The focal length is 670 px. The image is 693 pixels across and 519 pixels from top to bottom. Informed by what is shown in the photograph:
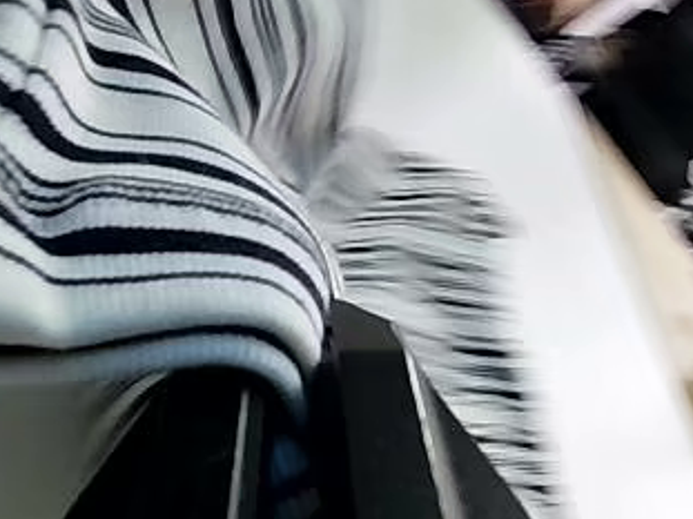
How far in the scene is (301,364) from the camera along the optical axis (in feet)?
0.235

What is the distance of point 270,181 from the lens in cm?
9.6

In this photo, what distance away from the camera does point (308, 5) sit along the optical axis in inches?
6.21

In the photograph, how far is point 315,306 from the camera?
0.079 meters

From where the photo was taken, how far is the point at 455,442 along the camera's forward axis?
67 millimetres

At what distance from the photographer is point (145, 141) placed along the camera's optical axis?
86 millimetres

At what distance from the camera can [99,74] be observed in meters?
0.091

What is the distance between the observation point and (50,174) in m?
0.075

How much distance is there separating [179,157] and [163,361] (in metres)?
0.031

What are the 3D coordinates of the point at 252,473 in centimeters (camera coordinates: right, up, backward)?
(-0.9, -2.0, -6.1)

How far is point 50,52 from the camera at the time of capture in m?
0.087

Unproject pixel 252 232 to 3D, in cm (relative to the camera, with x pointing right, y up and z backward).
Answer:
(-1.1, 0.3, -8.0)

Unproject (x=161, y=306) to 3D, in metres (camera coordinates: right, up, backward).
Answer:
(-0.019, -0.005, -0.068)
